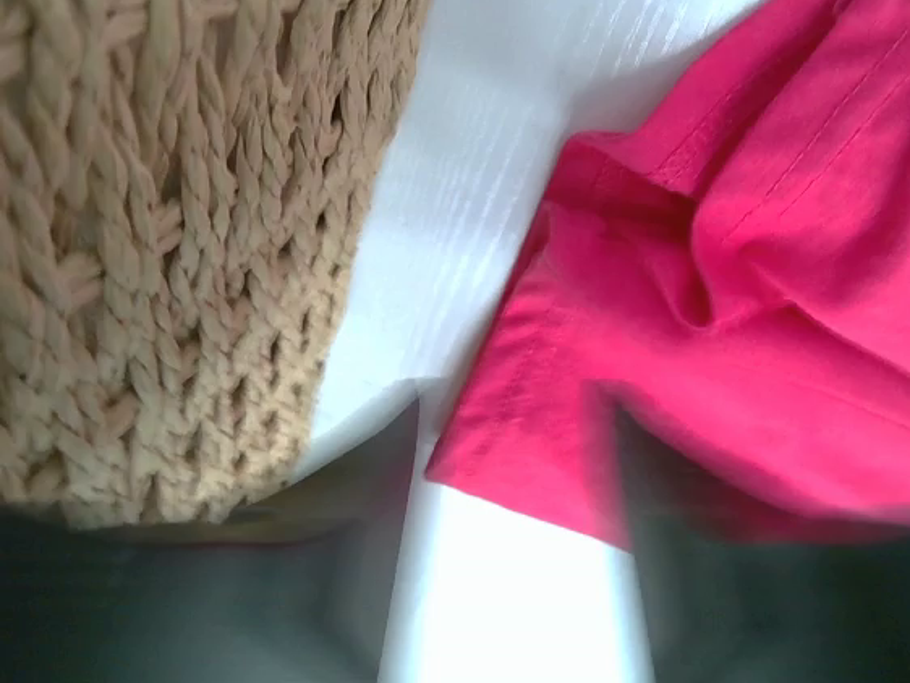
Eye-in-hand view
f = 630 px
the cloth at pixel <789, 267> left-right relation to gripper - right
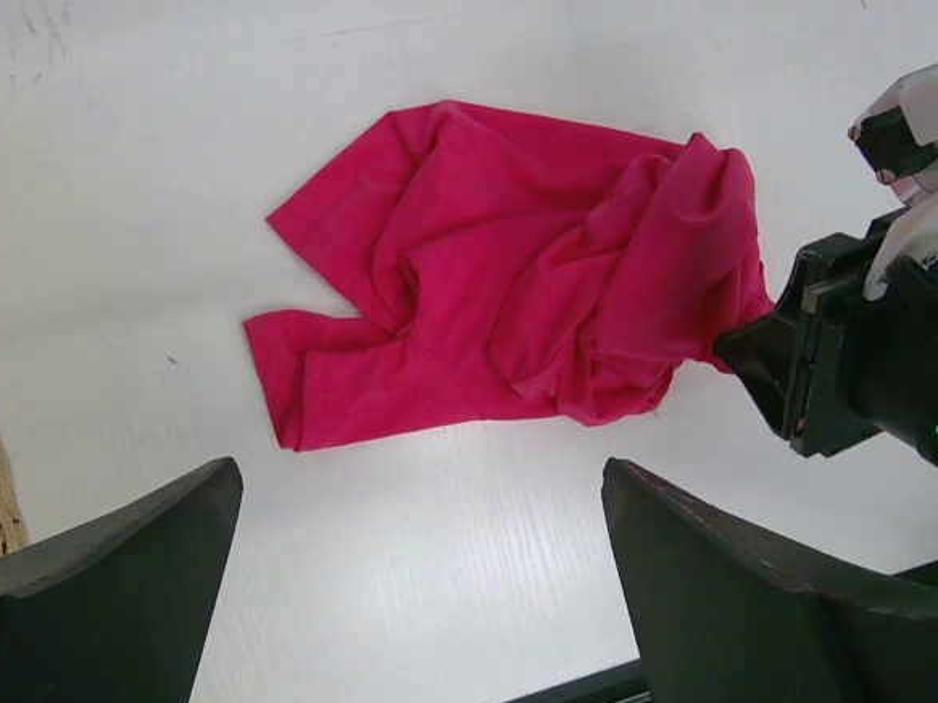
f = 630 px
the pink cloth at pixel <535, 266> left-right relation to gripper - right
